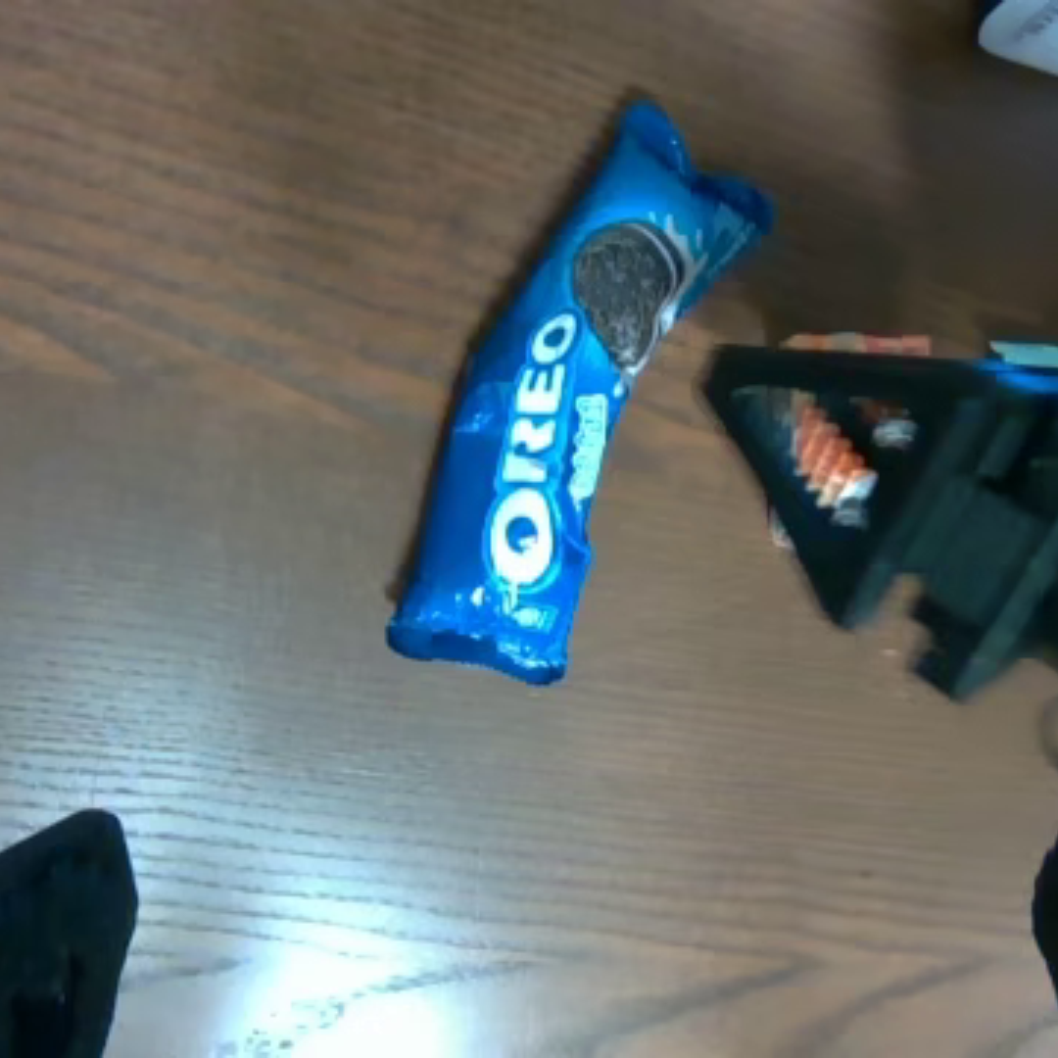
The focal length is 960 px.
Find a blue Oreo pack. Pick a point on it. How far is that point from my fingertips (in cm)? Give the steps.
Where the fingertips would meet: pixel (571, 869), depth: about 9.5 cm
Blue Oreo pack: pixel (668, 221), depth: about 30.3 cm
Ahead = object depth - fingertip depth = 30.3 - 9.5 = 20.8 cm
Right of the fingertips: about 2.9 cm
Down from the fingertips: about -13.2 cm
Straight-line distance = sqrt(ahead^2 + right^2 + down^2) = sqrt(20.8^2 + 2.9^2 + (-13.2)^2) = 24.8 cm
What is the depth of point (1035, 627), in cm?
21.5
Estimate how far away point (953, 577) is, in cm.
20.3
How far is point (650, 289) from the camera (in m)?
0.300
